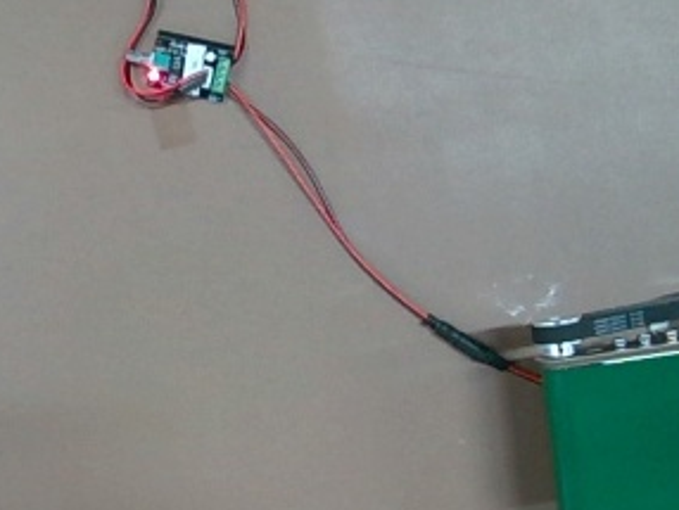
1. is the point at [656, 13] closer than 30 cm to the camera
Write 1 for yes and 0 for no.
0
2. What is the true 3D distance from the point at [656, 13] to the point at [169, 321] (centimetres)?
35
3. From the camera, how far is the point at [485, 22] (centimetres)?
60
